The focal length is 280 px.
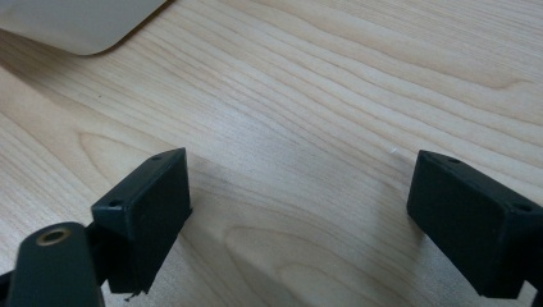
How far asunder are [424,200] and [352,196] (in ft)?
0.083

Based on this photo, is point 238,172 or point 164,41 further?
point 164,41

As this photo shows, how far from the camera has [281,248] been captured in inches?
3.70

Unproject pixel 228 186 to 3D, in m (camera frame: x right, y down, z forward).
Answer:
(-0.016, 0.012, 0.105)

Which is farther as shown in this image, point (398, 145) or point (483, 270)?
point (398, 145)

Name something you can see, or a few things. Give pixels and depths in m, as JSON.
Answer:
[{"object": "tray", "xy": [77, 24], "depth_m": 0.119}]

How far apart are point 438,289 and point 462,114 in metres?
0.074

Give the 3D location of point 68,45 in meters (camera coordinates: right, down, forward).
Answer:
(-0.092, -0.049, 0.125)

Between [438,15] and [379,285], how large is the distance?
14.3 centimetres

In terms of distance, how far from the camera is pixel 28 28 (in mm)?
108

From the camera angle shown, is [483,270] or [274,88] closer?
[483,270]

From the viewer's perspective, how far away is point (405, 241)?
9.5cm

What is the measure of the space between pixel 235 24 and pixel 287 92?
0.175ft

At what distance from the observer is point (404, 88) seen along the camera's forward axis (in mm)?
126

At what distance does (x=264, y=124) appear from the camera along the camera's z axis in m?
0.118

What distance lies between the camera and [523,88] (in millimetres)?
125

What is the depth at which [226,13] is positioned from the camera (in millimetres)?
152

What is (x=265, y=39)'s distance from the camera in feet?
0.465
